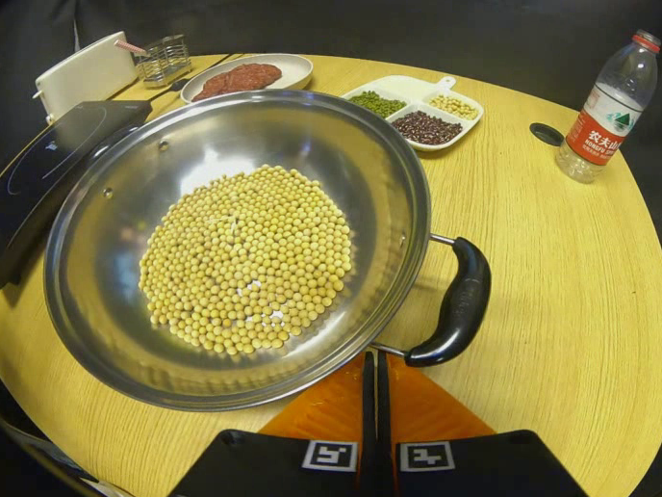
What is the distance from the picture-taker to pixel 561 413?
139 mm

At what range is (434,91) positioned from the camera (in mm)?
357

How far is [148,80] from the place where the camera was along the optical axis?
18.08 inches

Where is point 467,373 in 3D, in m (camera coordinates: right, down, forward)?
(0.084, 0.094, 0.172)

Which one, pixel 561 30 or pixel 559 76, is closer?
pixel 561 30

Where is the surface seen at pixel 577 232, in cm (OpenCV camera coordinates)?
(23.5, -1.3, 22.9)

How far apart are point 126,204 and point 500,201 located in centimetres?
34.4

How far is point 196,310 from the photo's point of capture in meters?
0.19

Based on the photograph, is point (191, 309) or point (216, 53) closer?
point (191, 309)

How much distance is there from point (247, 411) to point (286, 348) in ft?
0.19

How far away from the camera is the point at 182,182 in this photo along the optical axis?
0.25 m

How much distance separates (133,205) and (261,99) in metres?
0.15

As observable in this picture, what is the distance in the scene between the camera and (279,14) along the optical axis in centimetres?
46.4

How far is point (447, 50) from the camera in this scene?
16.39 inches

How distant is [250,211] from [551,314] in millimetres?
251

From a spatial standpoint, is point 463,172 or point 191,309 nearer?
point 191,309

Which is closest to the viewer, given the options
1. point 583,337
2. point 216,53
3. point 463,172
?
point 583,337

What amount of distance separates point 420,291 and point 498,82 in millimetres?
489

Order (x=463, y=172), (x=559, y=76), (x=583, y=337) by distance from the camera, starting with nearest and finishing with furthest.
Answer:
(x=583, y=337), (x=463, y=172), (x=559, y=76)

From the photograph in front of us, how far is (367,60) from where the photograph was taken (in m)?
0.49

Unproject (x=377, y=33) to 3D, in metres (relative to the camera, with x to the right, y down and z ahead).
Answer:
(0.069, -0.450, 0.440)

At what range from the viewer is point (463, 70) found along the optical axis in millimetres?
437

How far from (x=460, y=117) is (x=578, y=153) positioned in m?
0.16
